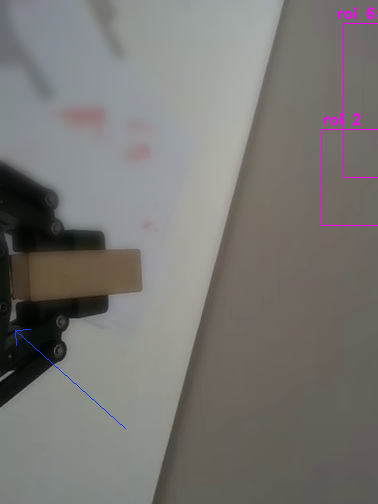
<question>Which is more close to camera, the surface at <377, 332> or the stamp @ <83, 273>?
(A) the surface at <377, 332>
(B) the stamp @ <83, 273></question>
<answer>B</answer>
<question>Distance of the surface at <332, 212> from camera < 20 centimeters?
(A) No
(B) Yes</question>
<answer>A</answer>
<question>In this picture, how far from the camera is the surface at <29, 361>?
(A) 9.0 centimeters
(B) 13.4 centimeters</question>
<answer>B</answer>
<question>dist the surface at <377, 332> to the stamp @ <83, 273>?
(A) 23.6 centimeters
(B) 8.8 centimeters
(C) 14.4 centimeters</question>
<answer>A</answer>
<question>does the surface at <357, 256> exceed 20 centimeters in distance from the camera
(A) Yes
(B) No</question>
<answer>A</answer>
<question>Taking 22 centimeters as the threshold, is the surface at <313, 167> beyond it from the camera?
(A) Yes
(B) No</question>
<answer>A</answer>
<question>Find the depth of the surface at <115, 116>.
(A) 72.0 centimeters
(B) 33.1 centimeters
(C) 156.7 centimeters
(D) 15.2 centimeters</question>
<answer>B</answer>
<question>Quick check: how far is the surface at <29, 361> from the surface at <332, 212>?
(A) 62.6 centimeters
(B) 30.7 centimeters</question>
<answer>B</answer>
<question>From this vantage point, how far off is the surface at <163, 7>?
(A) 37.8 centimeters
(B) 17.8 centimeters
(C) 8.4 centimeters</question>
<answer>A</answer>
